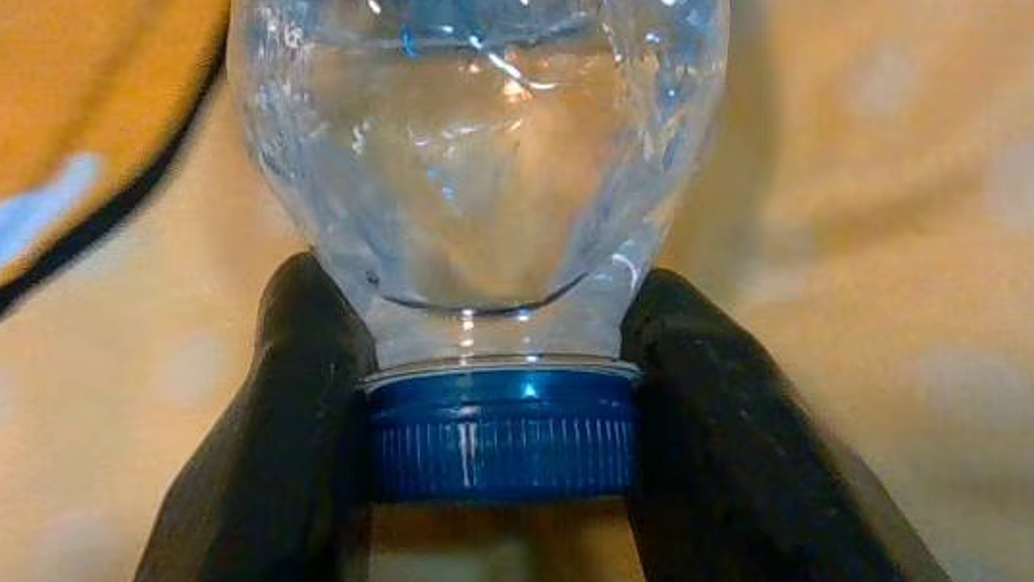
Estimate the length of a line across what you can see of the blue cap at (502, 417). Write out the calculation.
Physical size: about 1.3 cm
Endpoints: (500, 366), (507, 503)
Apparent size = sqrt((507 - 500)^2 + (503 - 366)^2) = 137 px
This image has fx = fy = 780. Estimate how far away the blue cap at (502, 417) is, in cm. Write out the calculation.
Depth = focal length * physical size / apparent size = 780 * 1.3 / 137 = 7.4 cm
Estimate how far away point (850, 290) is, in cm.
9.0
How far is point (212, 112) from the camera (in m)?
0.120
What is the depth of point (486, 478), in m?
0.075
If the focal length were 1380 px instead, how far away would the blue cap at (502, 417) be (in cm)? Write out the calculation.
Depth = focal length * physical size / apparent size = 1380 * 1.3 / 137 = 13.1 cm
